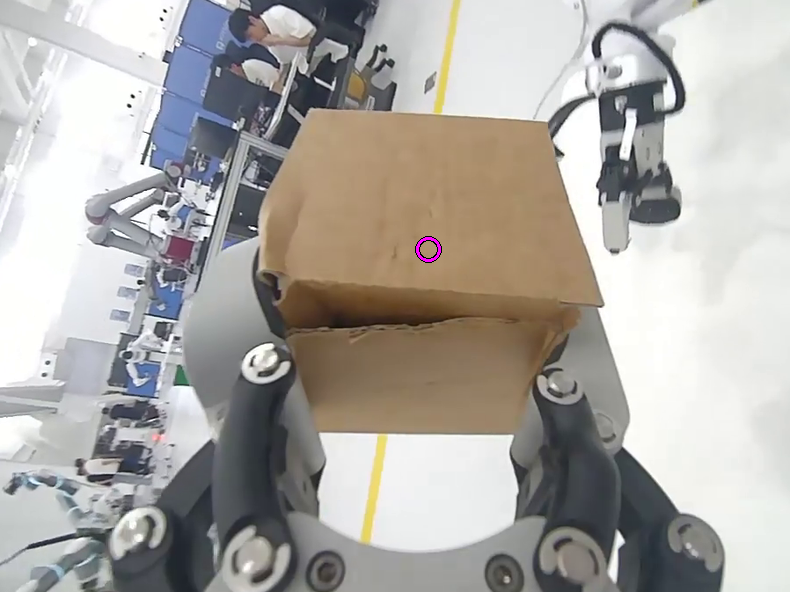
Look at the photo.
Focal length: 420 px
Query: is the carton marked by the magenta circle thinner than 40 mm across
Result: No.
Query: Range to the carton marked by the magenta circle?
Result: Close to 104 mm.
